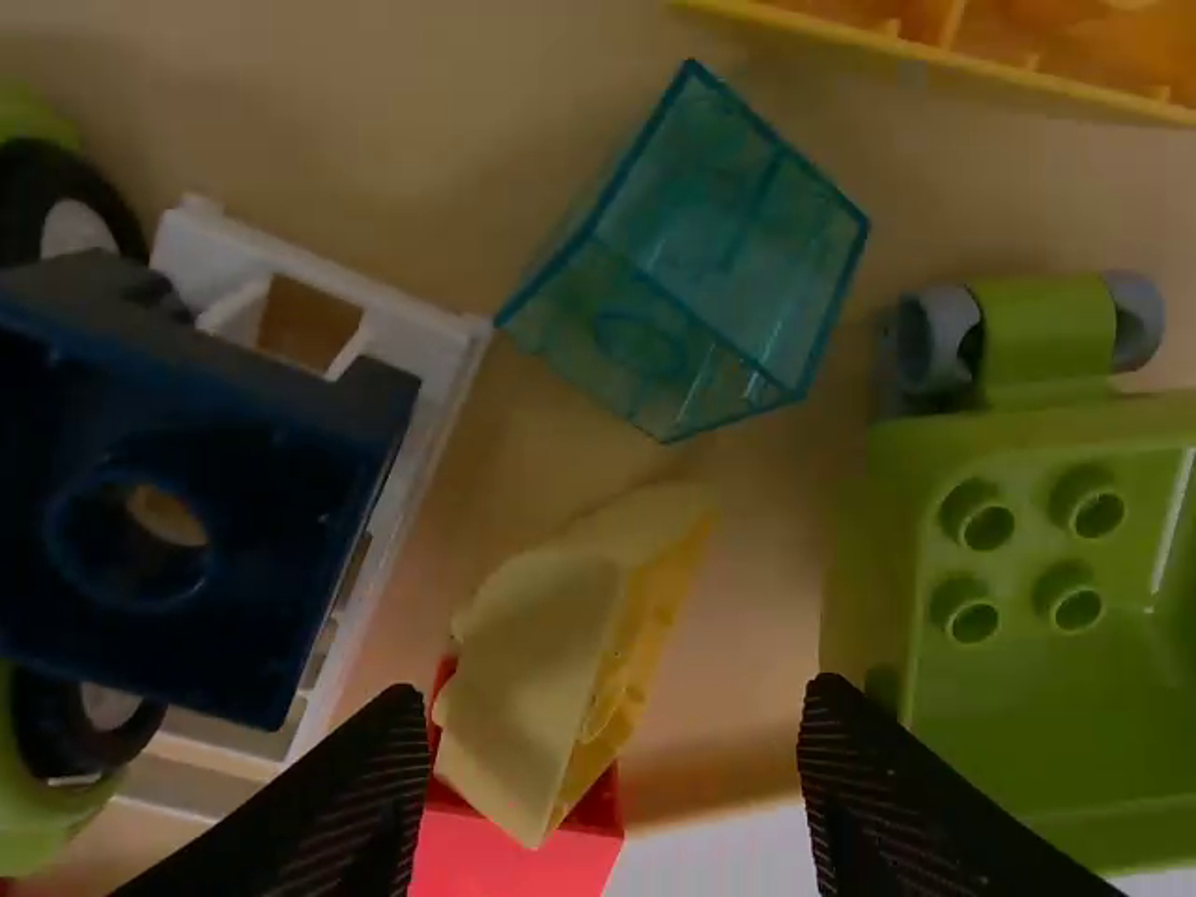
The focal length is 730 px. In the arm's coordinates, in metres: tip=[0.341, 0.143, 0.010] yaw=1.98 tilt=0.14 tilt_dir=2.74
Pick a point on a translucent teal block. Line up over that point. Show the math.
Translucent teal block: at (692, 262)
Going straight down, the gripper lands at: (612, 685)
Gap right in the image: about 0.010 m
Gap up in the image: about 0.057 m
Image right, in the arm's axes = (cos(yaw), sin(yaw)) = (cos(1.98), sin(1.98)) = (-0.398, 0.917)
Image up, in the arm's axes = (-sin(yaw), cos(yaw)) = (-0.917, -0.398)
Move = gap right * image right + gap up * image up = 0.010 * (-0.398, 0.917) + 0.057 * (-0.917, -0.398) = (-0.056, -0.014) m
Target = tip + move = (0.341, 0.143) + (-0.056, -0.014) = (0.285, 0.129) m
Length of the move = sqrt((-0.056)^2 + (-0.014)^2) = 0.058 m
Lined up to begin with (within 0.02 m)? 0.058 >= 0.02, so no
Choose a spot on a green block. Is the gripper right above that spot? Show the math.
Green block: at (1047, 619)
Going straight down, the gripper lands at: (612, 685)
Gap right in the image: about 0.056 m
Gap up in the image: about 0.013 m
Image right, in the arm's axes = (cos(yaw), sin(yaw)) = (cos(1.98), sin(1.98)) = (-0.398, 0.917)
Image up, in the arm's axes = (-sin(yaw), cos(yaw)) = (-0.917, -0.398)
Move = gap right * image right + gap up * image up = 0.056 * (-0.398, 0.917) + 0.013 * (-0.917, -0.398) = (-0.034, 0.046) m
Target = tip + move = (0.341, 0.143) + (-0.034, 0.046) = (0.307, 0.189) m
Length of the move = sqrt((-0.034)^2 + 0.046^2) = 0.057 m
Lined up (within 0.02 m)? 0.057 >= 0.02, so no
